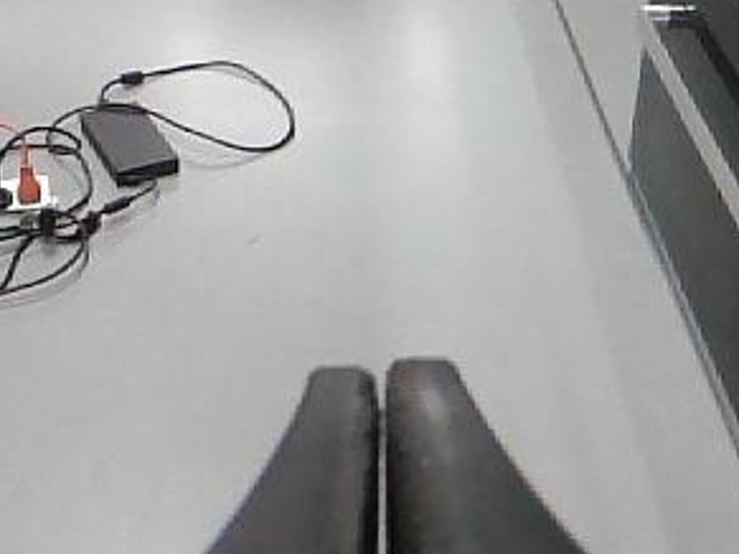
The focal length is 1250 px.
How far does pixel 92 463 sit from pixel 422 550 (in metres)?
1.36

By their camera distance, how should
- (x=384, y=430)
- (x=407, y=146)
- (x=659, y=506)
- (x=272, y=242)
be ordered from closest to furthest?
(x=384, y=430) < (x=659, y=506) < (x=272, y=242) < (x=407, y=146)

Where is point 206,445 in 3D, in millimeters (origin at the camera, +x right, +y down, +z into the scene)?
(-180, 186, 1427)

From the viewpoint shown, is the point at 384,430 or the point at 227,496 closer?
the point at 384,430

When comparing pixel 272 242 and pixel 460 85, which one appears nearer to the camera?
pixel 272 242

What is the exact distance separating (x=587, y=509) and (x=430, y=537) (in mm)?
1312

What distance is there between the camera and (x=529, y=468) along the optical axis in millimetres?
1405

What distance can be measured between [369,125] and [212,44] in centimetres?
40.5

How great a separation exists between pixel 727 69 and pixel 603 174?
609mm

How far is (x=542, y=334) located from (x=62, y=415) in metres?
0.59

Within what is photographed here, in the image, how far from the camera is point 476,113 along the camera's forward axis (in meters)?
2.05

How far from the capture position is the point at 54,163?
1.90 meters

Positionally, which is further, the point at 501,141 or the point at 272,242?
the point at 501,141

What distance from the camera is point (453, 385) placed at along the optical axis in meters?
0.12

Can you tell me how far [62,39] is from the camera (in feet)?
7.38

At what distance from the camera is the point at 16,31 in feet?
7.44

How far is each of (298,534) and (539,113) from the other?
6.575 feet

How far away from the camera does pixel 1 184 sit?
1.77 meters

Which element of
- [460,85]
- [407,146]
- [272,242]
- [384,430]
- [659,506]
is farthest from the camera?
[460,85]

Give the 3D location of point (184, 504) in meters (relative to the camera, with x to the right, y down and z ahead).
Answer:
(-0.194, 0.236, 1.356)

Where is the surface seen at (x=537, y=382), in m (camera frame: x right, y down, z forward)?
(0.199, 0.125, 1.520)

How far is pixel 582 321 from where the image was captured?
63.45 inches

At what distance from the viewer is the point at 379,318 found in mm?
1612
